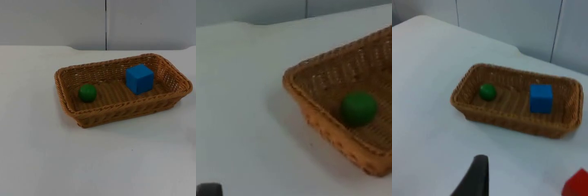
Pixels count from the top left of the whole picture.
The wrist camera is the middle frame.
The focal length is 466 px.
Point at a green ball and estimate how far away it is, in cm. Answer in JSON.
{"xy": [357, 107], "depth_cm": 56.9}
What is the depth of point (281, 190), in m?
0.539
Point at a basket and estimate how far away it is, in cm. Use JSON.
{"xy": [330, 128], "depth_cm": 53.2}
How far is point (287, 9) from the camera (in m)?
0.829
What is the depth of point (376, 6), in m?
0.834
